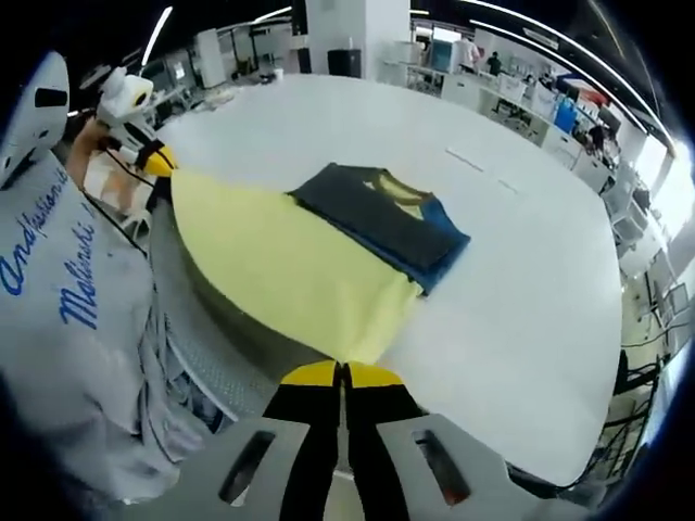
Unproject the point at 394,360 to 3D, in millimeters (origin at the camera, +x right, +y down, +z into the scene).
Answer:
(66, 128, 274)

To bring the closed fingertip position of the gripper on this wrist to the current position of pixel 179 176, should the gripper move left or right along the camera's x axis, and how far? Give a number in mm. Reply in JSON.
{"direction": "left", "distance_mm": 238}

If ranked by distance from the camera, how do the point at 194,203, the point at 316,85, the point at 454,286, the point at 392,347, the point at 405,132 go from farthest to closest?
the point at 316,85
the point at 405,132
the point at 454,286
the point at 392,347
the point at 194,203

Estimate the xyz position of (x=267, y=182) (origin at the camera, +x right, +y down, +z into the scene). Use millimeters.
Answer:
(-174, -183, 487)

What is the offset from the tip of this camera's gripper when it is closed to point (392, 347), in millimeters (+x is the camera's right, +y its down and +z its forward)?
(53, 58, 157)

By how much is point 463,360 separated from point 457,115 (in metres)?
0.981

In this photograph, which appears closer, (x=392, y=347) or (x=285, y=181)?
(x=392, y=347)

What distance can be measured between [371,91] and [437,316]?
1.110 metres

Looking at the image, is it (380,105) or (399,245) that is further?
(380,105)

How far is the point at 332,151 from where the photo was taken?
0.555 meters

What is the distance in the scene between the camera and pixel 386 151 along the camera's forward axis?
0.550m

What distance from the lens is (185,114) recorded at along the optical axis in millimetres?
1081

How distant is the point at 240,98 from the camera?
1038mm

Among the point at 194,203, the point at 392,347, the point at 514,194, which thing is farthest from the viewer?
the point at 514,194

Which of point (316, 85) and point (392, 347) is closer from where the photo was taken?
point (392, 347)

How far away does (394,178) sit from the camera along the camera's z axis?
0.470 metres

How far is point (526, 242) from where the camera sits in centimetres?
37.6

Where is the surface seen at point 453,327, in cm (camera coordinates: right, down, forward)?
(15.7, 9.3, 29.4)

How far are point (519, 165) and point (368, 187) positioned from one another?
0.584 metres

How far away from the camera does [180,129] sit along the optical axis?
2.831ft

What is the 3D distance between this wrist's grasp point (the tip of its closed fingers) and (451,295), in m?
0.247

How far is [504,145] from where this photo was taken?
2.062 ft

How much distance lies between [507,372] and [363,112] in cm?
88.4

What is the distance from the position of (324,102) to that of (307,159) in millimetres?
506

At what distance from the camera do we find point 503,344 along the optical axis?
27.0cm

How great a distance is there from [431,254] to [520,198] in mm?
380

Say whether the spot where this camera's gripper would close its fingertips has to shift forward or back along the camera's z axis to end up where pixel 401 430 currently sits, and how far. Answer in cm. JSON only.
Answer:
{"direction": "back", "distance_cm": 7.3}
